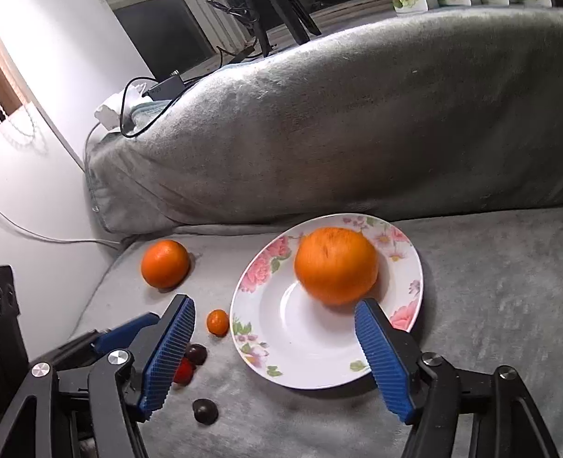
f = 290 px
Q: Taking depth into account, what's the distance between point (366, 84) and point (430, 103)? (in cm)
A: Straight line: 5.6 centimeters.
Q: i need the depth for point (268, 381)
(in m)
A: I'd estimate 0.228 meters.
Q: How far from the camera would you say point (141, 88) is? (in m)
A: I'd say 0.389 meters.
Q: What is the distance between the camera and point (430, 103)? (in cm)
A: I'd say 19.2 centimeters.
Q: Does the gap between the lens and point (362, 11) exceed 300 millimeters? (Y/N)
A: Y
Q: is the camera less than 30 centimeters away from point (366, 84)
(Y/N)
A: Y
